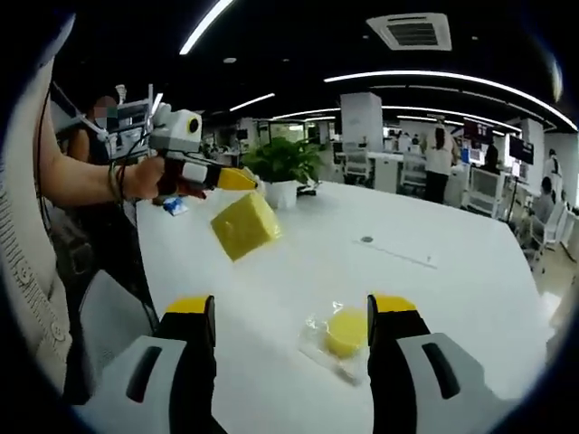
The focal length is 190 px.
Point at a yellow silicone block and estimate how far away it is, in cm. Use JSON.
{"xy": [248, 223], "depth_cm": 24.9}
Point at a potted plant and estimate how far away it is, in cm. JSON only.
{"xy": [284, 163], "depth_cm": 78.1}
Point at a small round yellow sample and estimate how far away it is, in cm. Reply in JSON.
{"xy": [346, 336], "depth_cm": 24.3}
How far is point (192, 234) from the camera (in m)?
0.69
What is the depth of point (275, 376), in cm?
21.6
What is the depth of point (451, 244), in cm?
47.6
